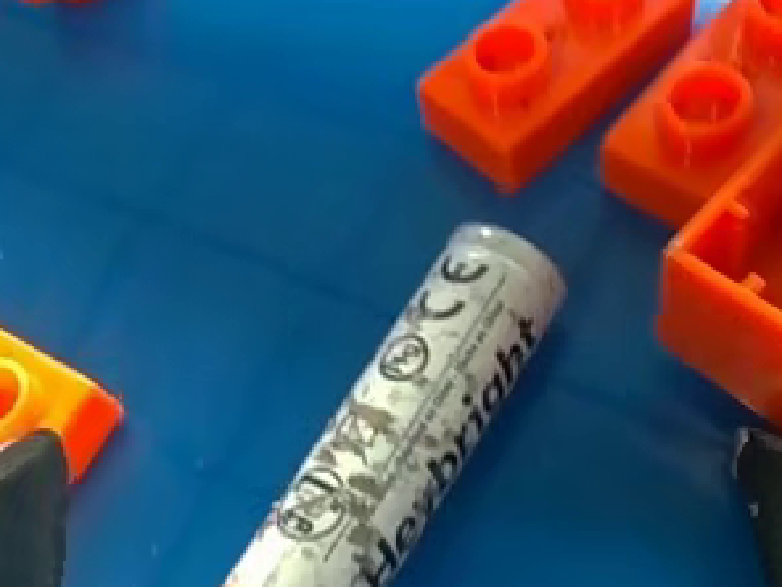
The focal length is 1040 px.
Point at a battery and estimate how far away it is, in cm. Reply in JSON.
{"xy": [394, 440], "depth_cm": 10.3}
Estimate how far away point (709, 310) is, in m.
0.097
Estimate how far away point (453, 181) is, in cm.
12.5
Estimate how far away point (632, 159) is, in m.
0.112
